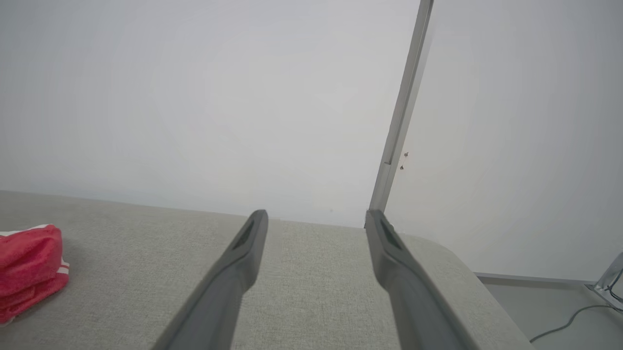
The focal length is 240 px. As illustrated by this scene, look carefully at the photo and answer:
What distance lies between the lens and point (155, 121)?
1.761 ft

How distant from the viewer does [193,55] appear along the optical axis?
0.49 m

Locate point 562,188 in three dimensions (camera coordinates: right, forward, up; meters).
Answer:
(0.741, 0.667, -0.042)

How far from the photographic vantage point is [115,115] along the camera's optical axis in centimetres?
52.7

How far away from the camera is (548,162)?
0.64 metres

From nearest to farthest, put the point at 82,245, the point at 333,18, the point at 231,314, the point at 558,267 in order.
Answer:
the point at 231,314 < the point at 82,245 < the point at 333,18 < the point at 558,267

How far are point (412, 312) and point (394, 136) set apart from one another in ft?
1.91

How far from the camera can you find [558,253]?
74.3 cm

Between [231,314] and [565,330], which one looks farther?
[565,330]

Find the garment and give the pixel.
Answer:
(28, 267)

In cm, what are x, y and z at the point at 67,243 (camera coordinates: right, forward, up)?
(-34.4, 32.5, -9.9)

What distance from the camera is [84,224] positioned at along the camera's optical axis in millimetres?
373

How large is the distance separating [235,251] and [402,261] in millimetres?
55

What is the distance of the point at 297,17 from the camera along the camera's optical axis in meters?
0.47

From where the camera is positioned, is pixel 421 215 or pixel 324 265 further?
pixel 421 215

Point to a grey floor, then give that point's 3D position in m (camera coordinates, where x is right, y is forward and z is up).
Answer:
(545,306), at (0.762, 0.725, -0.430)

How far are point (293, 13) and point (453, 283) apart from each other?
56.2cm

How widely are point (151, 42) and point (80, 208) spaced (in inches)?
13.78

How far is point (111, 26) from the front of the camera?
0.46m
